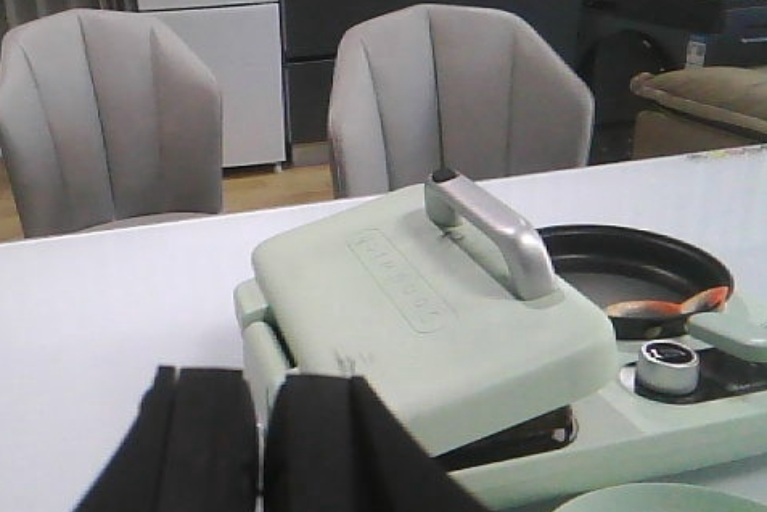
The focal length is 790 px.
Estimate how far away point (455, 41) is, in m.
1.47
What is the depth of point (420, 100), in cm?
146.7
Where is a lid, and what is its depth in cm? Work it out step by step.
Pixel: (452, 313)
Edge pixels: (298, 368), (550, 270)
Span in pixels = √((550 - 298)² + (368 - 270)²) = 270 px
Actual span ≈ 15.6 cm
Distance from the camera = focal length · actual span / span in pixels = 790 · 15.6 / 270 = 45.6 cm
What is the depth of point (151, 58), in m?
1.74
